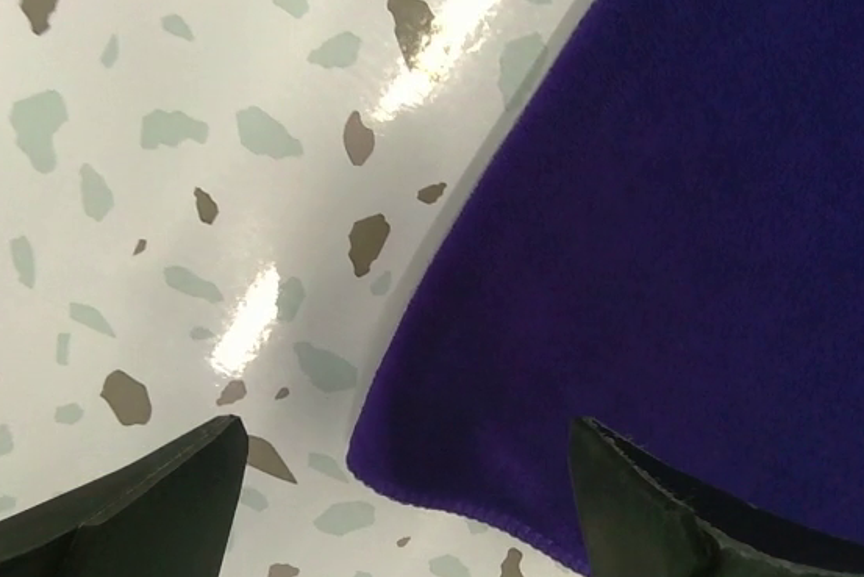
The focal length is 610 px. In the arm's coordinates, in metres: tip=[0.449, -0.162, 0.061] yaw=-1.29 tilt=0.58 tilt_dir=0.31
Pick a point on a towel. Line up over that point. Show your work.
Towel: at (683, 260)
Where the gripper would land: (411, 375)
Offset right in the image: about 0.080 m
Offset up in the image: about 0.036 m
Image right, in the arm's axes = (cos(yaw), sin(yaw)) = (cos(-1.29), sin(-1.29)) = (0.277, -0.961)
Image up, in the arm's axes = (-sin(yaw), cos(yaw)) = (0.961, 0.277)
Move = offset right * image right + offset up * image up = 0.080 * (0.277, -0.961) + 0.036 * (0.961, 0.277) = (0.057, -0.067) m
New position = tip + move = (0.449, -0.162) + (0.057, -0.067) = (0.506, -0.229) m
Distance to move = sqrt(0.057^2 + (-0.067)^2) = 0.088 m
Lined up before moving (within 0.02 m)? 0.088 >= 0.02, so no
